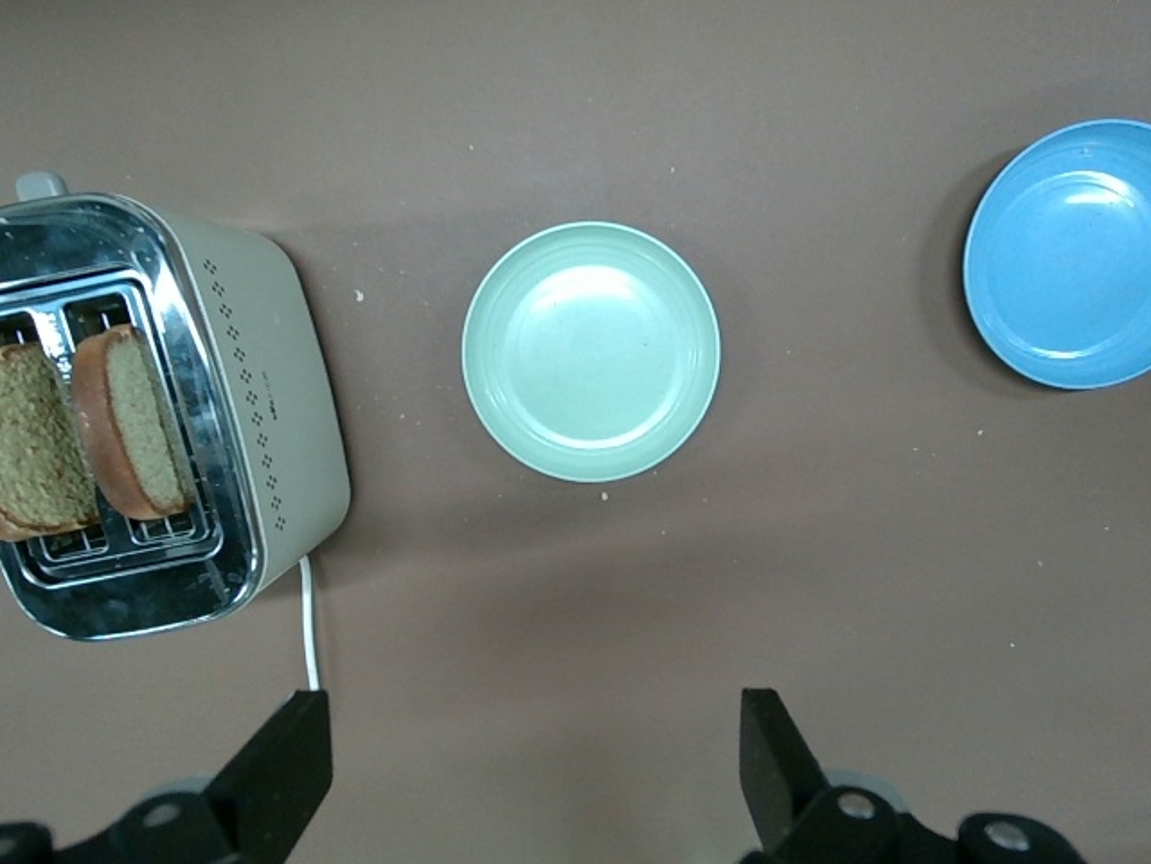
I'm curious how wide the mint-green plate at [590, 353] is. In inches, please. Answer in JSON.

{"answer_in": 7.8}

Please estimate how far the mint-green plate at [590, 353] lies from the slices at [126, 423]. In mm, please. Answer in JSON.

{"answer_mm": 317}

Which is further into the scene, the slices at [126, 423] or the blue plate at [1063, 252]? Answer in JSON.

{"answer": "blue plate"}

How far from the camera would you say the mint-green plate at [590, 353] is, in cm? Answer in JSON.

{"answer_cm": 55.3}

